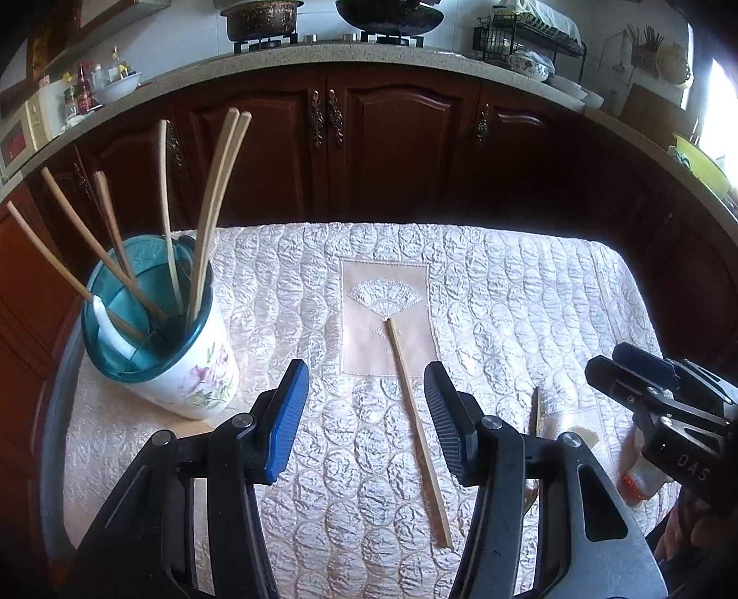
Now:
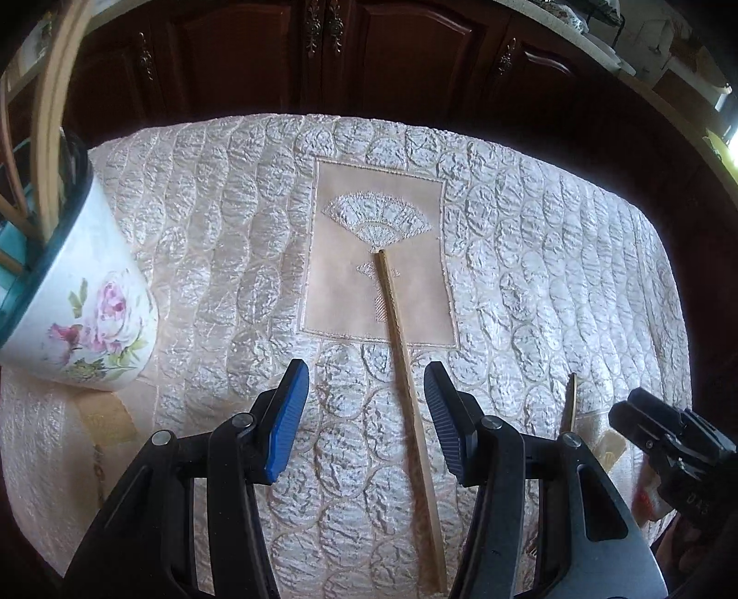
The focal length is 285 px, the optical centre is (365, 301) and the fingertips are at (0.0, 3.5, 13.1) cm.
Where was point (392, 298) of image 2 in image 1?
[397, 349]
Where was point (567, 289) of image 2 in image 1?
[530, 326]
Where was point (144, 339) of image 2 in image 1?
[233, 382]
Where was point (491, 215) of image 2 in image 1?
[464, 283]
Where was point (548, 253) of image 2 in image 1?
[512, 302]
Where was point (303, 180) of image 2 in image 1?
[333, 274]
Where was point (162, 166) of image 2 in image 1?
[227, 262]
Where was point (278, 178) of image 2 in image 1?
[315, 273]
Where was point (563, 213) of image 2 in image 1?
[523, 269]
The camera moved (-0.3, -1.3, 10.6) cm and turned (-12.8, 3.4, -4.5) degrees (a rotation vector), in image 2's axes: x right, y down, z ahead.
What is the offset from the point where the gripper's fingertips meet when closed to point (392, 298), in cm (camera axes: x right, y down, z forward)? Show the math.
Match in image 1: (397, 349)
Lens distortion: too large to triangulate
Depth by eye ≈ 18.6 cm
Right of the camera = (x - centre x) × depth / focal length = (392 - 365) × 18.6 / 285 = 1.8 cm
Down from the camera = (y - centre y) × depth / focal length = (298 - 301) × 18.6 / 285 = -0.2 cm
From the fingertips = (right, down, depth) - fingertips = (1.8, -0.2, 18.6) - (0.0, 3.5, 13.1) = (1.8, -3.7, 5.5) cm
Between the fingers? no
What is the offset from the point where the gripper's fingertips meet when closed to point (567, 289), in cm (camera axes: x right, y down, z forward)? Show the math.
Match in image 1: (530, 326)
Lens distortion: too large to triangulate
Depth by eye ≈ 21.8 cm
Right of the camera ≈ 19.0 cm
Down from the camera ≈ -1.2 cm
From the fingertips = (right, down, depth) - fingertips = (19.0, -1.2, 21.8) - (0.0, 3.5, 13.1) = (19.0, -4.7, 8.7) cm
Between the fingers? no
